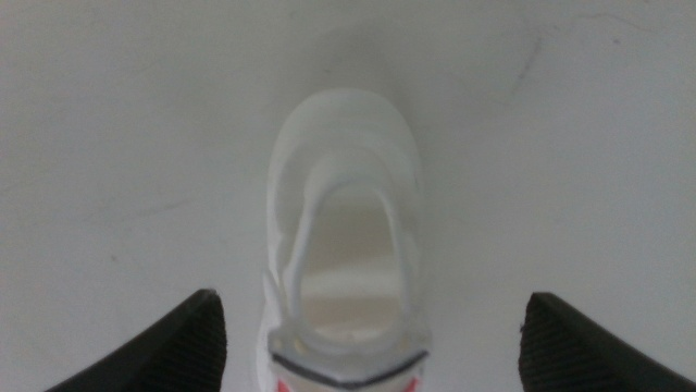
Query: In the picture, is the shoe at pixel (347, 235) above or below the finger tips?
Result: above
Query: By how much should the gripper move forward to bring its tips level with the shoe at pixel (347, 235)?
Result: 0.044 meters
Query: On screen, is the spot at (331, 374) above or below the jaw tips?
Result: below
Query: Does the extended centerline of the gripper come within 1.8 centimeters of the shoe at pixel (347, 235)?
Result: yes
